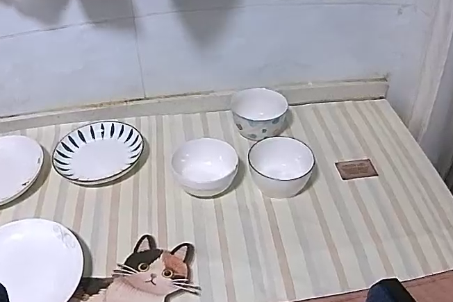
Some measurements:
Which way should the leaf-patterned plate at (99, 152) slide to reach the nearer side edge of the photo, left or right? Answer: Left
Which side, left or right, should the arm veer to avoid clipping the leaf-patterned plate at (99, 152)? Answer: Right
